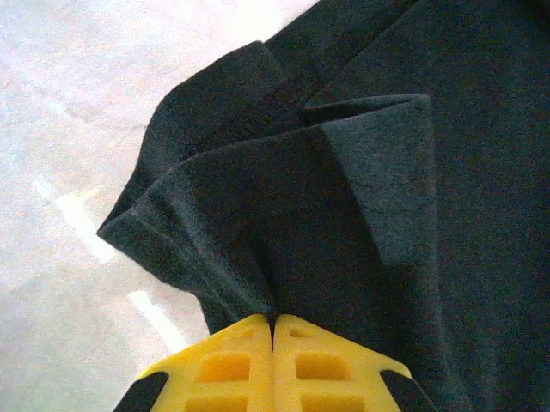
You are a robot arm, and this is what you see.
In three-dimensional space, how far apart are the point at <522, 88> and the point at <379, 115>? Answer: 8.4 cm
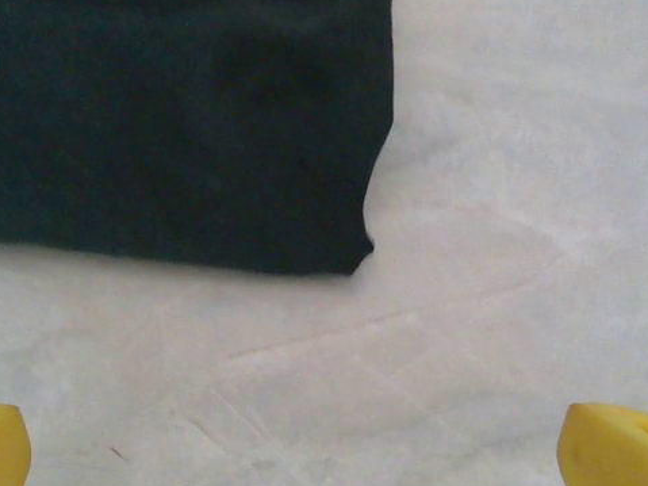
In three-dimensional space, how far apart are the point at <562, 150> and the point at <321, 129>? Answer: 10.3 cm
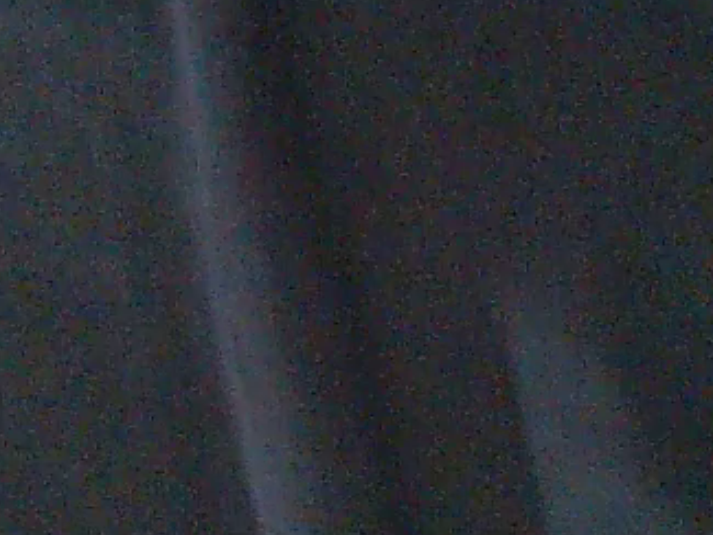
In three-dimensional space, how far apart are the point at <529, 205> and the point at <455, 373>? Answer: 3.8 cm
